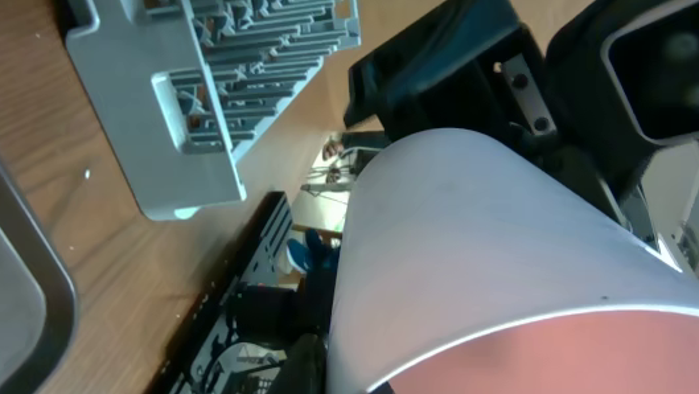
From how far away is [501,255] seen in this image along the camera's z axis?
0.066 m

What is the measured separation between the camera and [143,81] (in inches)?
11.68

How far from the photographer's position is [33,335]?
0.865 feet

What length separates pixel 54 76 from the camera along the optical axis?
28.3cm

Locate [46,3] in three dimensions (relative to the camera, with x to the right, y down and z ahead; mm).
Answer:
(-204, -130, 276)

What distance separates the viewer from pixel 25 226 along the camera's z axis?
0.252m

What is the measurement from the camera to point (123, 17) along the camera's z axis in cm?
27.3

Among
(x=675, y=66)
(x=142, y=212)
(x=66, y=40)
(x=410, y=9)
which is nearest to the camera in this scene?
(x=675, y=66)

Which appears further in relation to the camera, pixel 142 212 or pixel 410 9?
pixel 410 9

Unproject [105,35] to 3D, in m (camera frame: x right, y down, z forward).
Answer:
(-0.166, -0.110, 0.281)

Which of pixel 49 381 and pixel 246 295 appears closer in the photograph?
pixel 49 381

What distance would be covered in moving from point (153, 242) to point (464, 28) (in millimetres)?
334

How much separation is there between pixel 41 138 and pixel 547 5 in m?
0.756

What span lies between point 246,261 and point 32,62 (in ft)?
1.006

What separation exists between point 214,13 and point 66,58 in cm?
17.9

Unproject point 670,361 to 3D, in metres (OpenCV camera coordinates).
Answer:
(0.064, 0.033, 0.089)

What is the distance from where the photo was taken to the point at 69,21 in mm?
293

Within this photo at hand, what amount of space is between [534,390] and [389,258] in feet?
0.209

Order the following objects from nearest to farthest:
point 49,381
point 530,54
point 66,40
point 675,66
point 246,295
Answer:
point 675,66 → point 530,54 → point 49,381 → point 66,40 → point 246,295

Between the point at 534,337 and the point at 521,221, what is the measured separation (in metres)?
0.057

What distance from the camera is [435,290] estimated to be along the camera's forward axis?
0.215ft

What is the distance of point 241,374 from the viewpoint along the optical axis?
489mm

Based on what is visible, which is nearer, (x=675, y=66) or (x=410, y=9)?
(x=675, y=66)
